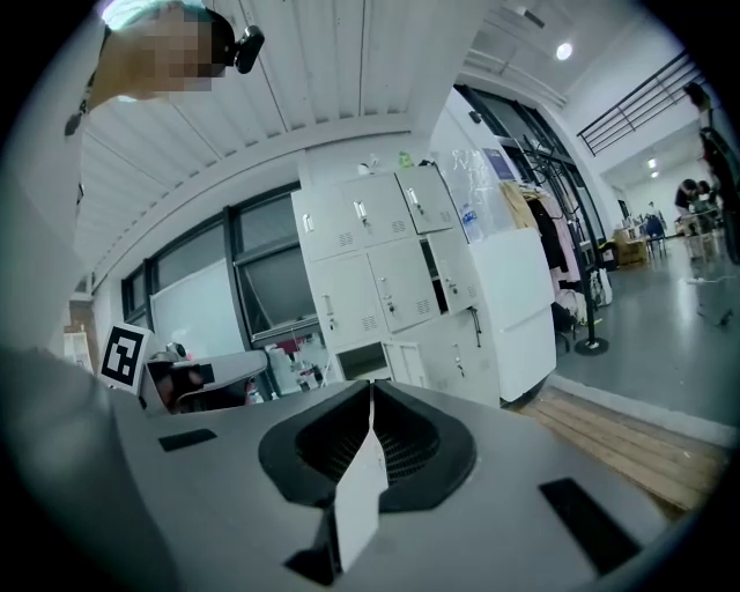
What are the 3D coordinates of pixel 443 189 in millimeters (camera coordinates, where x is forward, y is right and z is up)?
(916, 438, 632)

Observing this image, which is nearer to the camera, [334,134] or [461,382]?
[461,382]

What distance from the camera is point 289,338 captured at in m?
1.47

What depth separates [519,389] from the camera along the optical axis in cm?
79.2

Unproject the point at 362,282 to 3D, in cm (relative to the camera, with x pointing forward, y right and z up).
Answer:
(86.0, -4.2, 5.4)

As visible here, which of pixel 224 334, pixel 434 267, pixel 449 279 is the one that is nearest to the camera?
pixel 449 279

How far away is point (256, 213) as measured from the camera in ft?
5.35

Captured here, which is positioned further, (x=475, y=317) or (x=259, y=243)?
(x=259, y=243)

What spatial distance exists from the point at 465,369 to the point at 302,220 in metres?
1.22

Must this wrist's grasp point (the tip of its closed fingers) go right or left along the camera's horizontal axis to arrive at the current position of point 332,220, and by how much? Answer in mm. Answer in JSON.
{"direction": "left", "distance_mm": 197}

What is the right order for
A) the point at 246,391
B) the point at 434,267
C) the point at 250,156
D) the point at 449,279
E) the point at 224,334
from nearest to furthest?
the point at 246,391, the point at 449,279, the point at 434,267, the point at 250,156, the point at 224,334

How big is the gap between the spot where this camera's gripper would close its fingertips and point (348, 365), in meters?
1.21

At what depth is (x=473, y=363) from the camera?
869 mm

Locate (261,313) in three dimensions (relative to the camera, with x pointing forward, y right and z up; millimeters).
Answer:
(1564, -1088, -205)

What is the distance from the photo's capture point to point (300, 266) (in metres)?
1.60

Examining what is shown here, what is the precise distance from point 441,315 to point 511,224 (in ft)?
2.55

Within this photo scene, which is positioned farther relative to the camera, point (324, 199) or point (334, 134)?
point (334, 134)

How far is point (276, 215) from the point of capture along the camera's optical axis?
1.65 metres

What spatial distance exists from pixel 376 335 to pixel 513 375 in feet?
2.83

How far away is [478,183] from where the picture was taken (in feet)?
3.00

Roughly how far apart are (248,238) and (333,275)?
146.1 centimetres

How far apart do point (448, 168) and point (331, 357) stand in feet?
4.34

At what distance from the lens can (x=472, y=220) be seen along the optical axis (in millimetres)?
855

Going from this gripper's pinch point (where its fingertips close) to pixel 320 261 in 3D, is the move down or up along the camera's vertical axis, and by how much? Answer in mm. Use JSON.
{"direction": "up", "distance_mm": 213}

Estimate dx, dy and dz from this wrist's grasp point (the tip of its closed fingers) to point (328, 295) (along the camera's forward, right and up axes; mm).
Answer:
(741, -201, 43)

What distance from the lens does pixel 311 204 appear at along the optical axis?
0.87m

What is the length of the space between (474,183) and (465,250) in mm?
482
